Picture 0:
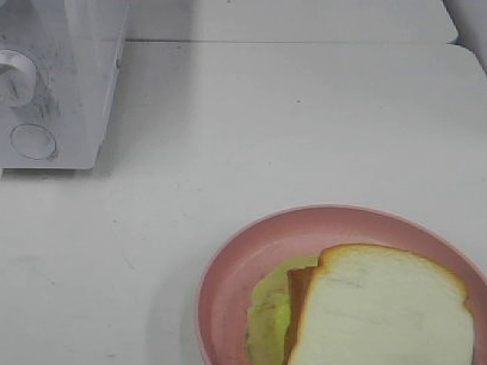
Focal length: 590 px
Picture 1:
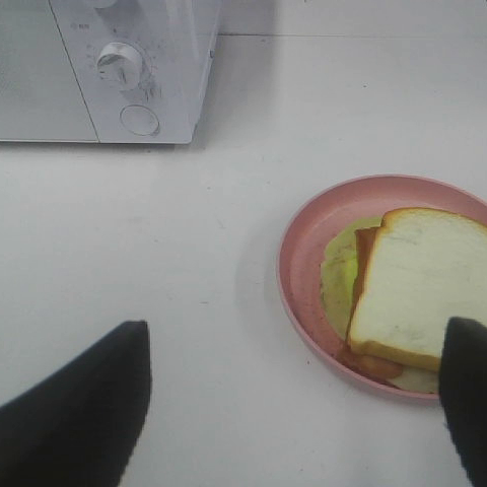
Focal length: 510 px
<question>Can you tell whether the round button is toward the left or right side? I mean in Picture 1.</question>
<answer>left</answer>
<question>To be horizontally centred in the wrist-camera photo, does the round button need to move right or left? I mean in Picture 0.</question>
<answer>right</answer>
